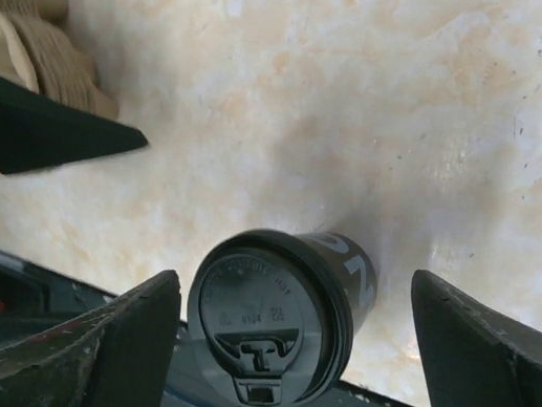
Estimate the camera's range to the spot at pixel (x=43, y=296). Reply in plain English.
46.9 centimetres or so.
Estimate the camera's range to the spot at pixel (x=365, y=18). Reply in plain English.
27.7 centimetres or so.
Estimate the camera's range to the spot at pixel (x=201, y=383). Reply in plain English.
37.5 centimetres or so.
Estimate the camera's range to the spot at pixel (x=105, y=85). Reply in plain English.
40.1 centimetres or so.
